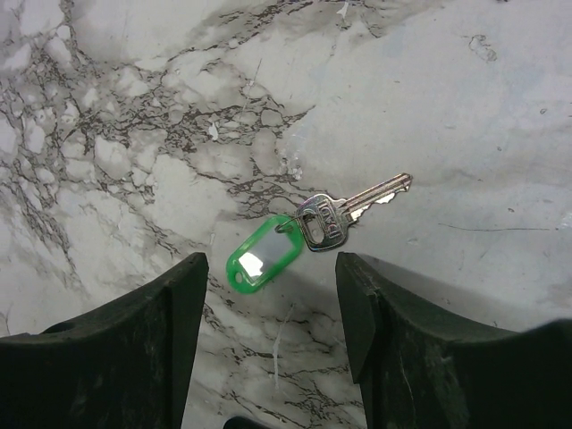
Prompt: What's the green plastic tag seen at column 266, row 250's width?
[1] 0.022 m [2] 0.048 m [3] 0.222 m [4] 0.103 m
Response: [1]

